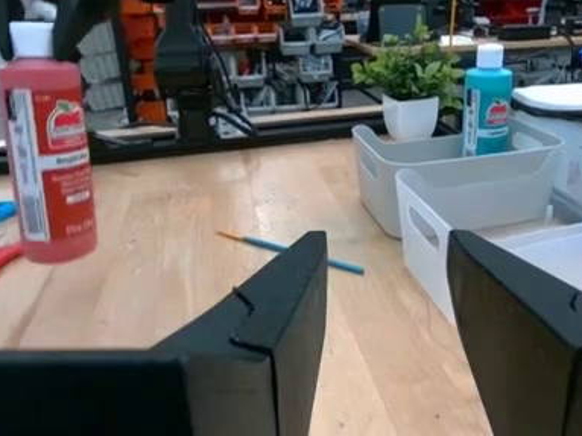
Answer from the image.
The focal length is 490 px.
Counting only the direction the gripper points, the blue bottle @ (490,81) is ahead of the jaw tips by 0.42 m.
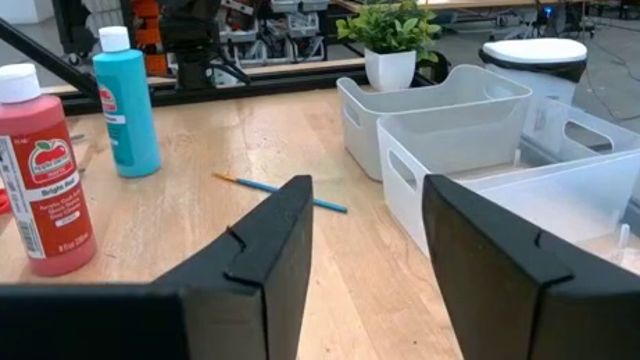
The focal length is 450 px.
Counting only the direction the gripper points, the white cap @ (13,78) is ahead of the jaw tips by 0.20 m.
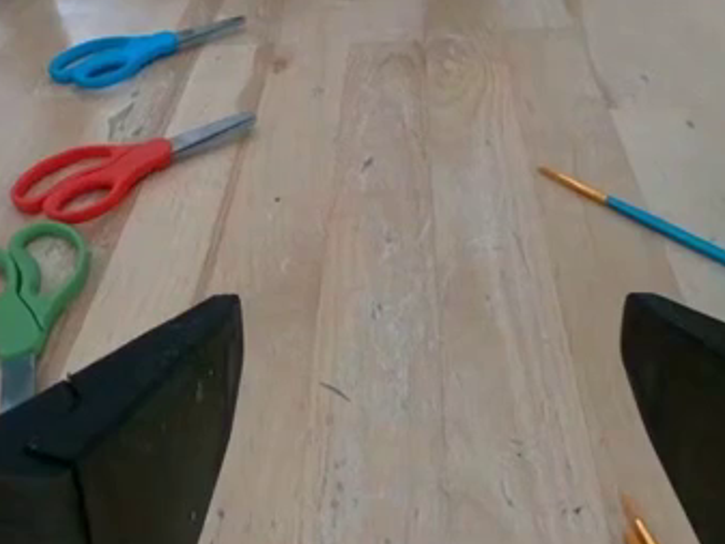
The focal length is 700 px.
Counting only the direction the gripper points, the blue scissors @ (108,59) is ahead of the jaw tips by 0.33 m.
